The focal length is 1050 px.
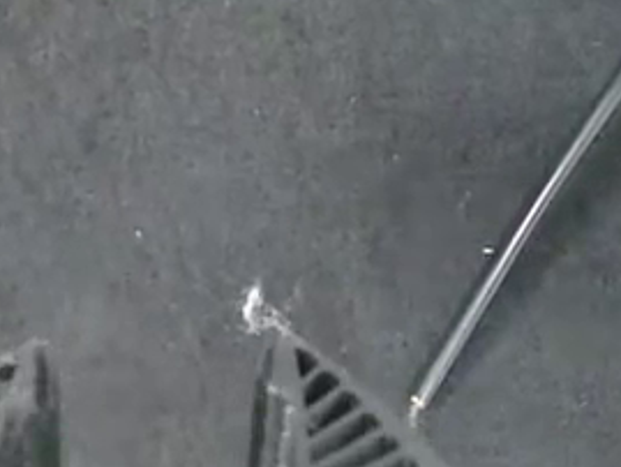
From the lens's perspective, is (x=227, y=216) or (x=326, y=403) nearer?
(x=326, y=403)

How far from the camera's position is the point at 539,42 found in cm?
21.9

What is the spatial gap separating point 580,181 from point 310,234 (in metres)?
0.053

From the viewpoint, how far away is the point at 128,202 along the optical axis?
21.4 cm

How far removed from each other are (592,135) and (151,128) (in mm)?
85

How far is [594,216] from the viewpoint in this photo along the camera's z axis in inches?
8.52

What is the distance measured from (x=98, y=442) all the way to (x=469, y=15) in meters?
0.114

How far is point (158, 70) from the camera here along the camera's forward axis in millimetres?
217

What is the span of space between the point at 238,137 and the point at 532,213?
0.059 m

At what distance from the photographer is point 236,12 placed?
0.717 feet

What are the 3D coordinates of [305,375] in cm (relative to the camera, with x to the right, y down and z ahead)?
(-0.1, 1.7, 12.8)

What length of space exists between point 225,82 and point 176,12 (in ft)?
0.059

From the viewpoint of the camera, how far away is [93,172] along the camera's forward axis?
0.705 ft

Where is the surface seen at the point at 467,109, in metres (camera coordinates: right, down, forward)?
(0.031, -0.025, 0.218)

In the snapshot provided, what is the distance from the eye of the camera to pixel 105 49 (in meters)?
0.217

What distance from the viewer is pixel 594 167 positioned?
218 millimetres

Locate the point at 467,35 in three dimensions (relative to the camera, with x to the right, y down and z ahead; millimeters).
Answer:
(31, -39, 219)

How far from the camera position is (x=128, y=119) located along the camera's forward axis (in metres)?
0.216

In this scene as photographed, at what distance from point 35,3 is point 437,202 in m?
0.093

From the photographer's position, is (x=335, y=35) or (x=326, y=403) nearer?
(x=326, y=403)

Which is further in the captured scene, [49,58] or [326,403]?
[49,58]
